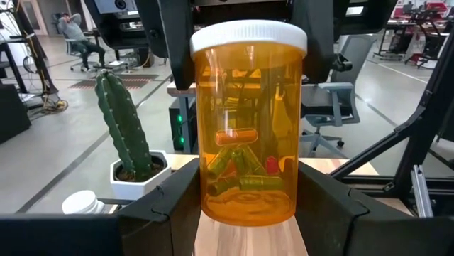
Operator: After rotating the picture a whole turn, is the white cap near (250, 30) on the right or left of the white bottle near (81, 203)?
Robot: right
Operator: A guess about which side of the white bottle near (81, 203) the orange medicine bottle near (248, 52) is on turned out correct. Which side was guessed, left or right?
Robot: right
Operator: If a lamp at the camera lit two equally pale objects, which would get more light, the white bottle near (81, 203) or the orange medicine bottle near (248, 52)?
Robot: the orange medicine bottle
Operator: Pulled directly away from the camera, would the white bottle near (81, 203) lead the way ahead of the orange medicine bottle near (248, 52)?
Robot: yes
